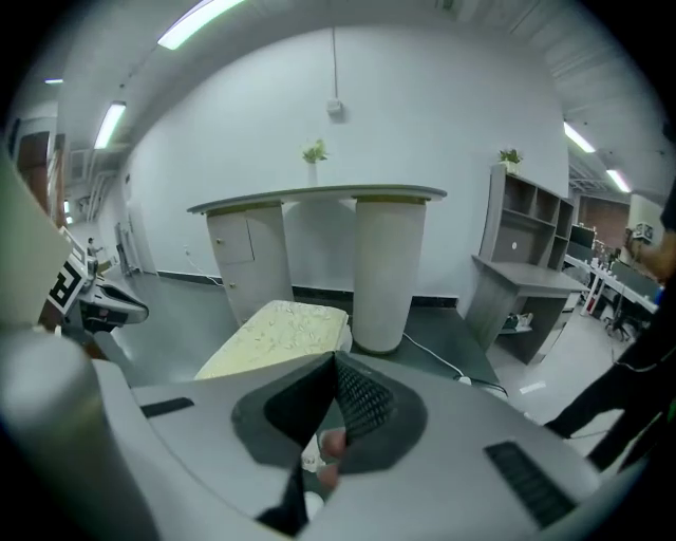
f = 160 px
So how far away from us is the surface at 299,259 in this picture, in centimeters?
112.7cm

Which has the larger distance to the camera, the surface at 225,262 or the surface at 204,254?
The surface at 204,254

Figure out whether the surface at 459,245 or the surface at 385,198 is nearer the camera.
The surface at 385,198

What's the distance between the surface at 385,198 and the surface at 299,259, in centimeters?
79.9cm

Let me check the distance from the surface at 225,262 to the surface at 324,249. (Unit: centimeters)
60.7cm

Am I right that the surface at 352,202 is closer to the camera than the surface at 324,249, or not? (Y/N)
Y

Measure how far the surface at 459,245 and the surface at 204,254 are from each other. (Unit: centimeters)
212.8cm

